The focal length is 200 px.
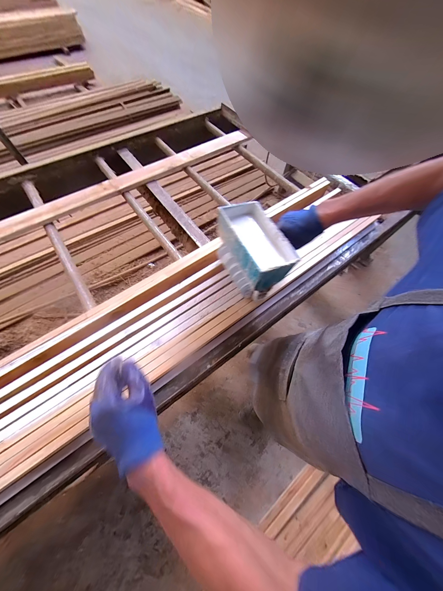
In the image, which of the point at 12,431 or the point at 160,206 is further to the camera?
the point at 160,206

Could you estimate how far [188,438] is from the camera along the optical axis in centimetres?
114.4

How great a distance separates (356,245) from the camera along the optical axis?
0.685 metres

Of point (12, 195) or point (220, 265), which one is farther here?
point (12, 195)

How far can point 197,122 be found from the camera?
113.1 cm

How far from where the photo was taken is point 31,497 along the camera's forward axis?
37.9 cm

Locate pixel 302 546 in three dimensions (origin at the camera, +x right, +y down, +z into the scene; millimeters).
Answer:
(385, 1187, 941)

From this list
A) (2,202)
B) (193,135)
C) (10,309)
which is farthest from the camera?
(10,309)

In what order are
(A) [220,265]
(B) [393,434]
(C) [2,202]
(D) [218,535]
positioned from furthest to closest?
(C) [2,202] > (A) [220,265] > (D) [218,535] > (B) [393,434]

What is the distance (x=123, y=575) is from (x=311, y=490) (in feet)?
3.177

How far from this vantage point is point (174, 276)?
563mm

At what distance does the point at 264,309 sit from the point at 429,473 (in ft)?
1.317

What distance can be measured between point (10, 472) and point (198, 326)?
0.425m

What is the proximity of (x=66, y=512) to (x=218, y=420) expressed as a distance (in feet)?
2.803

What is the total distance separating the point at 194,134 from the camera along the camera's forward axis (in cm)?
115.9

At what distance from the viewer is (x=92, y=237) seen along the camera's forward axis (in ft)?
5.637

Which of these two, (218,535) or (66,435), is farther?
(66,435)

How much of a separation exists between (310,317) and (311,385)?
4.326ft

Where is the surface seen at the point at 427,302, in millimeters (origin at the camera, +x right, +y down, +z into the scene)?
(236, 8, 227)

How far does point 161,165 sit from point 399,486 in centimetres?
114.9

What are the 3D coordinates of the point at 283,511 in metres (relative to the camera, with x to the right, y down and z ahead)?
(0.315, 1.098, 1.010)

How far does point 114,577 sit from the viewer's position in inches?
35.75

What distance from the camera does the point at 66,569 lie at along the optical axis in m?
0.914
